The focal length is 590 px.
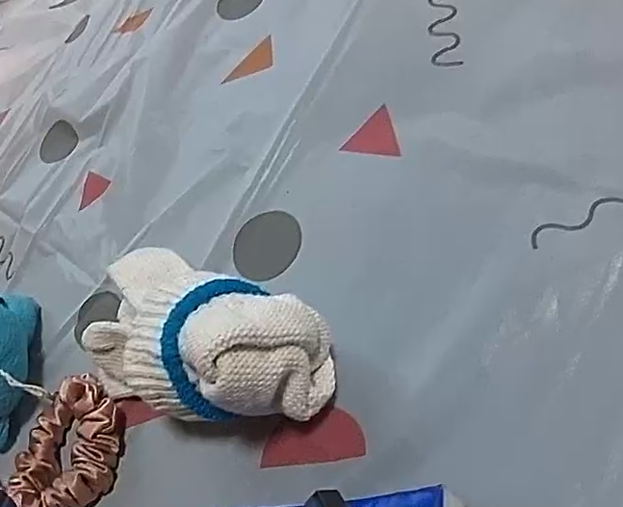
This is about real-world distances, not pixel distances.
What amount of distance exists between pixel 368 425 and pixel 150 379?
7.0 cm

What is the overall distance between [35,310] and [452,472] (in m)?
0.225

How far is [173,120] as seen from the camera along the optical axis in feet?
0.982

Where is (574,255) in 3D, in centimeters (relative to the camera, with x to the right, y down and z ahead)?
(8.2, -0.2, 17.1)

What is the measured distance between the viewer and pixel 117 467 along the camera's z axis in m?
0.219

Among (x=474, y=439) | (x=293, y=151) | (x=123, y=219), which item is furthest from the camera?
(x=123, y=219)

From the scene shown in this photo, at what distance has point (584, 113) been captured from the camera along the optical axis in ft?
0.623

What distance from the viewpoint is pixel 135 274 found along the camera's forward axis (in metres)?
0.223

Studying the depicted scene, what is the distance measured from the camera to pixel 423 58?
0.237 metres

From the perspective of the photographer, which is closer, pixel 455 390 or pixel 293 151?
pixel 455 390

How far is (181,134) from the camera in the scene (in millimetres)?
292

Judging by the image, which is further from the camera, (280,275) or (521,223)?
(280,275)

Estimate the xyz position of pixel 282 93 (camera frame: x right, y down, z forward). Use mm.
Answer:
(-11, -74, 269)

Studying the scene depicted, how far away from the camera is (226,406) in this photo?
0.166 meters

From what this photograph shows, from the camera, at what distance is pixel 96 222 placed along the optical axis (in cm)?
29.5

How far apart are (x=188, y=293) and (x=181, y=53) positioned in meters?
0.199

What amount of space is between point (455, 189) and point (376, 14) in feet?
0.349
